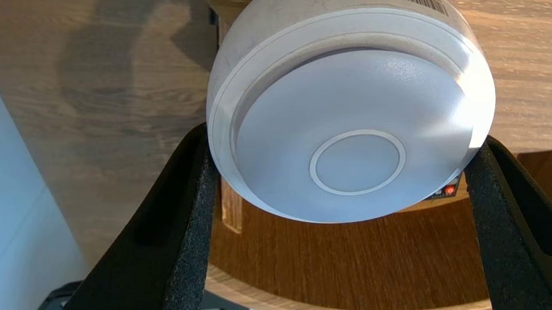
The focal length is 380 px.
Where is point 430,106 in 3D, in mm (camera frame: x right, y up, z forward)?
(39, 12, 93)

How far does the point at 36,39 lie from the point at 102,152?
27.5 centimetres

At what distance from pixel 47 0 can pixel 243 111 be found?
778mm

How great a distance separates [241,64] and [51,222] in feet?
3.550

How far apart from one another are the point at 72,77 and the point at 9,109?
0.562 ft

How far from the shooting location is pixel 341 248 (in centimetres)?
33.2

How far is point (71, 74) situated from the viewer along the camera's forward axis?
0.801 m

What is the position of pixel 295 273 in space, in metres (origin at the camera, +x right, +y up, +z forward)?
(0.016, -0.091, 0.295)

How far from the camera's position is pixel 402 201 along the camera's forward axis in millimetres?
118

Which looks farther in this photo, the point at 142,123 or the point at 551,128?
the point at 142,123

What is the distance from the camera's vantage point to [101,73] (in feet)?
2.616

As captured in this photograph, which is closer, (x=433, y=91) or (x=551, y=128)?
(x=433, y=91)

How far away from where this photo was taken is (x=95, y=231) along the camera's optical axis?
1.100 metres

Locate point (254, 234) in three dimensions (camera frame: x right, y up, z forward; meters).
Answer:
(-0.015, -0.061, 0.296)

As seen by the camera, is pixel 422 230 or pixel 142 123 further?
pixel 142 123

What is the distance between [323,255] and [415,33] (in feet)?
0.859

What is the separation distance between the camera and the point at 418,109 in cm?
9.3

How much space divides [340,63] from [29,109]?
937 mm

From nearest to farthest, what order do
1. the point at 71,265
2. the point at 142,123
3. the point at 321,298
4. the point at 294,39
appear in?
1. the point at 294,39
2. the point at 321,298
3. the point at 142,123
4. the point at 71,265

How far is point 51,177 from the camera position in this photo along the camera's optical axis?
3.186ft

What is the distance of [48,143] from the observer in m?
0.909

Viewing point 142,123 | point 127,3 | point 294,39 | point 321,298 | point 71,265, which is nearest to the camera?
point 294,39

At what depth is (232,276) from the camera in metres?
0.254
